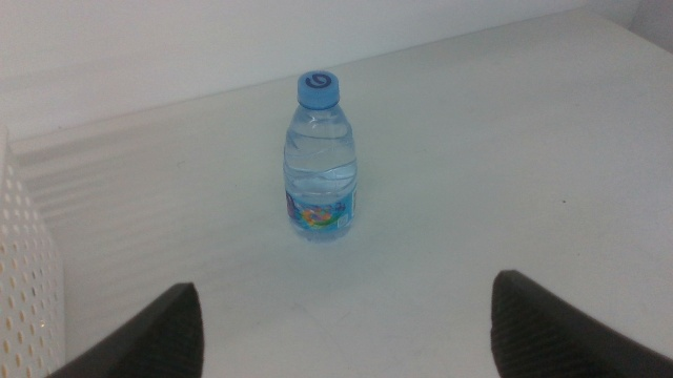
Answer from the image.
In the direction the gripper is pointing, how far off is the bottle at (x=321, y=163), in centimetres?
The bottle at (x=321, y=163): 27.9 cm.
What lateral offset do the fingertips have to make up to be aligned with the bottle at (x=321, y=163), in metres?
Best guess: 0.015 m to the left.
